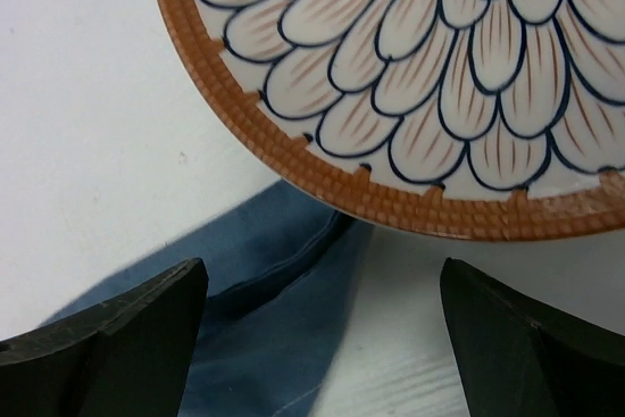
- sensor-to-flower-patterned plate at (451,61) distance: 14 cm.
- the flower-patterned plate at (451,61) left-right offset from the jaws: 4 cm to the right.
